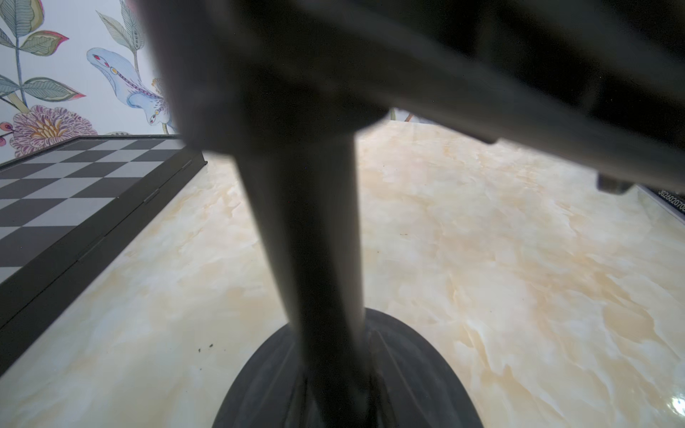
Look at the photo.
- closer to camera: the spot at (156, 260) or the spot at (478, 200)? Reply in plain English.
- The spot at (156, 260).
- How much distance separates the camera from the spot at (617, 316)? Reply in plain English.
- That's 15.6 cm.
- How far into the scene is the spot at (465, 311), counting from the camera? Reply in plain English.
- It's roughly 15.8 cm from the lens.
